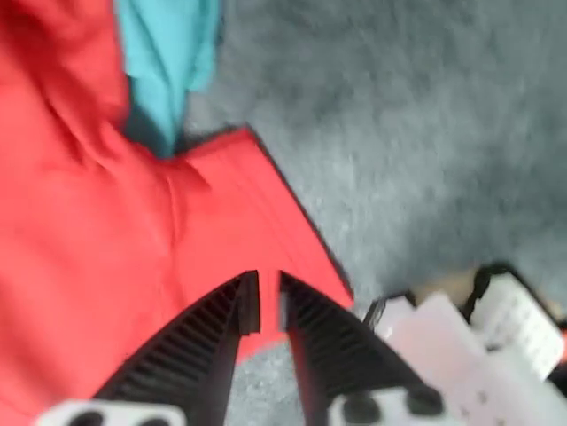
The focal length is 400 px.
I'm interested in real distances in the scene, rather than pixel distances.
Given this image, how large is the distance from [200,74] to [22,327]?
154 millimetres

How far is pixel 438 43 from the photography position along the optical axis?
155mm

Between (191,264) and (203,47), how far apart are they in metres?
0.098

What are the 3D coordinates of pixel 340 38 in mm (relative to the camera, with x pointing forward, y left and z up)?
(150, -22, 66)

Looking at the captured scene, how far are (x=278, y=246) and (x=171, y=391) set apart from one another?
11.4 centimetres

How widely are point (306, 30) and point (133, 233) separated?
0.368ft

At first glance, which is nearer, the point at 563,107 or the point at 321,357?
the point at 321,357

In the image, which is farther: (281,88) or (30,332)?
(30,332)

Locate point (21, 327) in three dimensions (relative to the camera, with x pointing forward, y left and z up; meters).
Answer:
(0.200, 0.130, -0.056)

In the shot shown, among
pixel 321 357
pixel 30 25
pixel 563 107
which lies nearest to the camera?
pixel 321 357

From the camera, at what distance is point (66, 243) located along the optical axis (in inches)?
7.14

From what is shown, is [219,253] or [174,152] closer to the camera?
[174,152]

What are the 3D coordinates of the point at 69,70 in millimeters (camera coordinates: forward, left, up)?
(149, 79, 54)

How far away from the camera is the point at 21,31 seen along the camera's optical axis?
0.141m

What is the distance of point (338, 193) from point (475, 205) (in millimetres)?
66

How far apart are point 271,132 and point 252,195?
0.030 meters

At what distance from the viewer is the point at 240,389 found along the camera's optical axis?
0.776 feet

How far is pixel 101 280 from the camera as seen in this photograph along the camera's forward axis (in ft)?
0.629

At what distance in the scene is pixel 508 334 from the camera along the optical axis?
0.624ft

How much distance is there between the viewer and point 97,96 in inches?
6.05

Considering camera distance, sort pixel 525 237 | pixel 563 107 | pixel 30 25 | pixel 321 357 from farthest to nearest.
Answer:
pixel 525 237, pixel 563 107, pixel 30 25, pixel 321 357

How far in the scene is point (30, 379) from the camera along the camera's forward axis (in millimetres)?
213

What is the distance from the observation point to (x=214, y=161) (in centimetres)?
16.8
